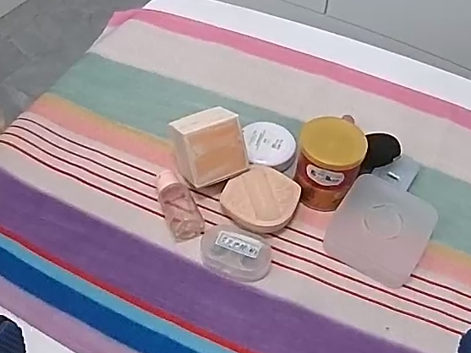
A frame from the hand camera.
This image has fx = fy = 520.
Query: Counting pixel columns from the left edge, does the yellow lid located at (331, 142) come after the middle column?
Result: yes
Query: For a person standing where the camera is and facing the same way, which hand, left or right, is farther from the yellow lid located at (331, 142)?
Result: left
